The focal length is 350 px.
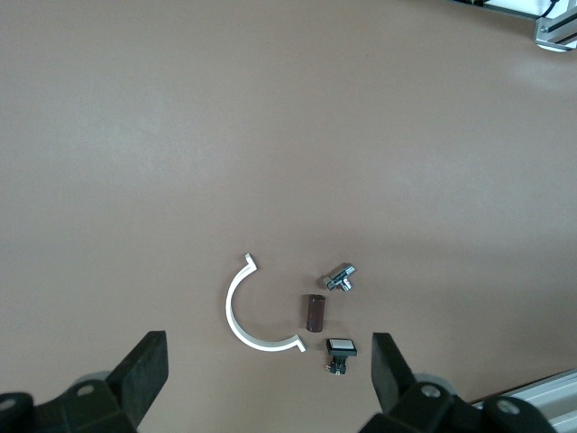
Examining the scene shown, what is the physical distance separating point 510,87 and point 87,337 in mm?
883

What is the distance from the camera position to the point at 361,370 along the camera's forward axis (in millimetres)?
660

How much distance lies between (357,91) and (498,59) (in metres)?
0.271

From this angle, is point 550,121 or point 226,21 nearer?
point 226,21

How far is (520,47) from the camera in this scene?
2.078 feet

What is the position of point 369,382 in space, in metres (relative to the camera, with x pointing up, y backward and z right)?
(-0.311, -0.664, 0.149)

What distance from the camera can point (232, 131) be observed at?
0.593 m

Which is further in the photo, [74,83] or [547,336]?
[547,336]

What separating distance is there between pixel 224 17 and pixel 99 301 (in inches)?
20.62

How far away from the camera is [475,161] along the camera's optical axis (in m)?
0.645

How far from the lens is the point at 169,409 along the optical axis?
627 mm

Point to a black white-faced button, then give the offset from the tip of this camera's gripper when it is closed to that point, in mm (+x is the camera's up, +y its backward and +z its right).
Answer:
(339,346), offset (-166, -464, 97)

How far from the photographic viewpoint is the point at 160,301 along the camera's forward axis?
608 mm

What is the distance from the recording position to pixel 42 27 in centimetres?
54.7

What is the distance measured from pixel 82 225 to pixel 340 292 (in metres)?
0.461

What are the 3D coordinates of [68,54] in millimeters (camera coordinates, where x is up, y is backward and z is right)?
(266, -555, -356)

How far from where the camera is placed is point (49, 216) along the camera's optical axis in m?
0.575

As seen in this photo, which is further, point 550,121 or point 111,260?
point 550,121
